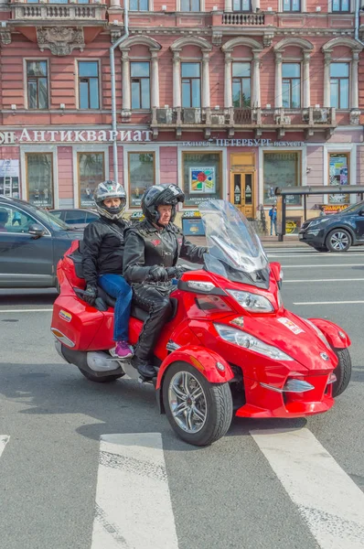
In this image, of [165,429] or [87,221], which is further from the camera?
[87,221]

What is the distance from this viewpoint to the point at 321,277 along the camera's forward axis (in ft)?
46.5

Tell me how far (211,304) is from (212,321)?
0.39 ft

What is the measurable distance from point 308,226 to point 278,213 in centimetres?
782

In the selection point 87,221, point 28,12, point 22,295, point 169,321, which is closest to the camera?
point 169,321

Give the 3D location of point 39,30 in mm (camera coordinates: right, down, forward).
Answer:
(-6272, -10749, 30750)

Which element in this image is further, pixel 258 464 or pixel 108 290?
pixel 108 290

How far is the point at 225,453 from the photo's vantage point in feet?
14.6

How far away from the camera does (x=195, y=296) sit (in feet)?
16.0

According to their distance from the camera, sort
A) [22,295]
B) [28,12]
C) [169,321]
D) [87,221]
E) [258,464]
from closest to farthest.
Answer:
[258,464] < [169,321] < [22,295] < [87,221] < [28,12]

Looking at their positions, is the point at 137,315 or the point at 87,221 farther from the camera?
the point at 87,221

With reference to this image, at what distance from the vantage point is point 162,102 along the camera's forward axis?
106 ft

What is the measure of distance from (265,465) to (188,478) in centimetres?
51

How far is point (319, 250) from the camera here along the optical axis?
21.7 meters

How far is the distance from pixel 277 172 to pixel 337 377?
95.5 feet

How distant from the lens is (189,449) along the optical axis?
178 inches

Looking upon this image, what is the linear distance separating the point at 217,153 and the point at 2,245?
75.4ft

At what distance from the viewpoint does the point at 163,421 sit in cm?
516

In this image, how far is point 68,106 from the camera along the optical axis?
31734mm

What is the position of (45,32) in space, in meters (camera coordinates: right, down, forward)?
(-6.05, -10.71, 30.88)

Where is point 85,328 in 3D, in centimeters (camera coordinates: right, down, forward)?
(-80, 44, 576)

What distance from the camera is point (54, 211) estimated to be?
20.0 m

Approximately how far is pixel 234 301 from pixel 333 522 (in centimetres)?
162
